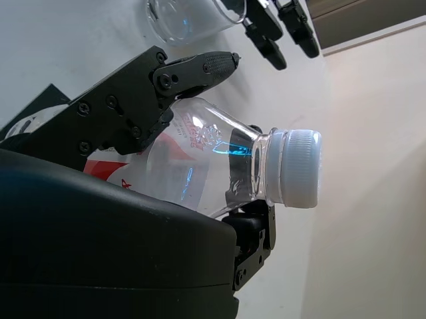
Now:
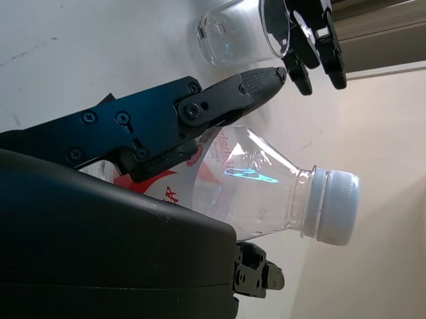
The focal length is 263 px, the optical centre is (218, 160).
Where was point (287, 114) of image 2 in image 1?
[268, 90]
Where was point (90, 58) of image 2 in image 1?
[22, 48]
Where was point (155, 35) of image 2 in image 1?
[97, 19]
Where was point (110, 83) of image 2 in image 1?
[50, 73]
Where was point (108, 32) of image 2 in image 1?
[39, 19]
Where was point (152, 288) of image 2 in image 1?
on the gripper
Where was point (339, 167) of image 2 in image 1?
[335, 140]
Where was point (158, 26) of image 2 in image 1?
[100, 9]
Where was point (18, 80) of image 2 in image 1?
out of view
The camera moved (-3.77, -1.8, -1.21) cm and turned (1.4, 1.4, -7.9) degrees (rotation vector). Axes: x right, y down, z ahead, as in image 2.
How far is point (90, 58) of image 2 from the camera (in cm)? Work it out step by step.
In image 1: (22, 48)
Lens distortion: small
Without the rotation = (22, 48) rotated by (-1.4, -1.4, 7.9) degrees = (31, 27)
Shift in x = 31 - 90 = -59 px
Pixels from centre = 31 - 218 = -187 px
Depth = (focal length * move right - pixels from centre * move ahead) / shift = (263 * (-3.77) - (-187) * (-1.21)) / (-59) = (-991.51 - 226.27) / (-59) = -1217.78 / (-59) = 20.6 cm
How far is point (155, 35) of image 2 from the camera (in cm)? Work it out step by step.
In image 1: (97, 19)
Lens distortion: small
Without the rotation = (97, 19) rotated by (-1.4, -1.4, 7.9) degrees = (111, 10)
Shift in x = 111 - 155 = -44 px
Pixels from centre = 111 - 218 = -107 px
Depth = (focal length * move right - pixels from centre * move ahead) / shift = (263 * (-3.77) - (-107) * (-1.21)) / (-44) = (-991.51 - 129.47) / (-44) = -1120.98 / (-44) = 25.5 cm
